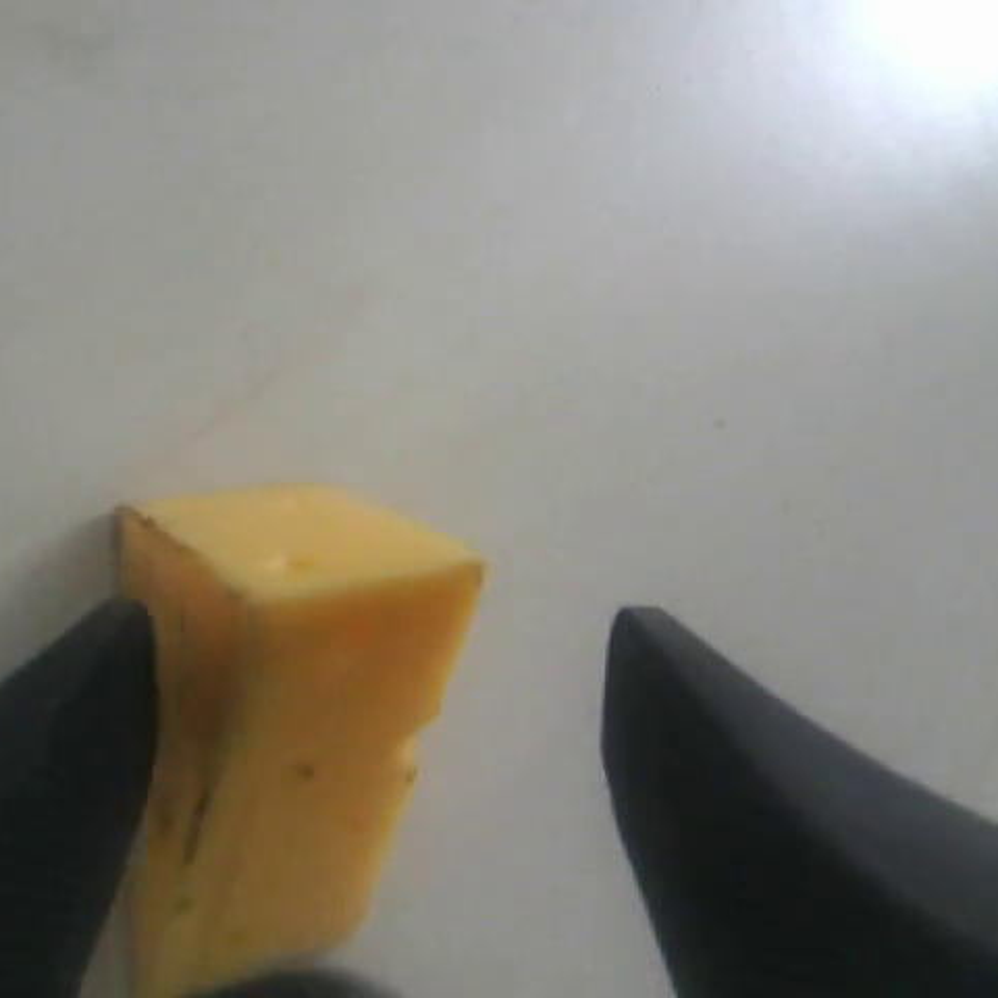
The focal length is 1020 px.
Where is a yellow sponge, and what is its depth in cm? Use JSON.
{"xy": [300, 707], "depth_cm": 12.1}
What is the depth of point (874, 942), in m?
0.065
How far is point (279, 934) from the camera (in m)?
0.139
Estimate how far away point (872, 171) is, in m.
0.254
